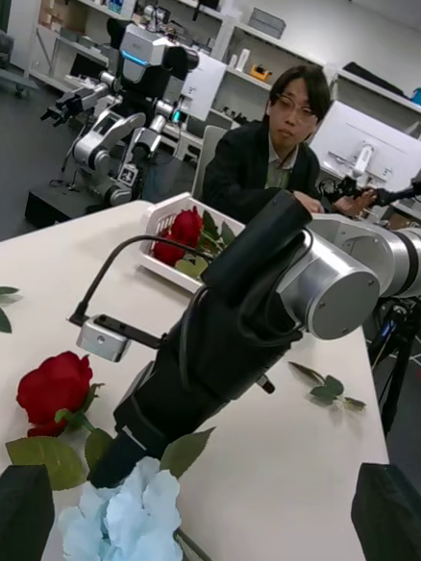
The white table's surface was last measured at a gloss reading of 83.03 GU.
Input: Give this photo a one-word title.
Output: Robotics
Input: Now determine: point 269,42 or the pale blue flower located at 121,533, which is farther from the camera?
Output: point 269,42
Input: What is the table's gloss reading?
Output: 83.03 GU
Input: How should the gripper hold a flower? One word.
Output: Gently
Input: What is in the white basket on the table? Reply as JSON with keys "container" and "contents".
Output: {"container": "white basket", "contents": ["red flowers", "green leaves"]}
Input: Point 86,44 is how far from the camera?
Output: 5.69 m
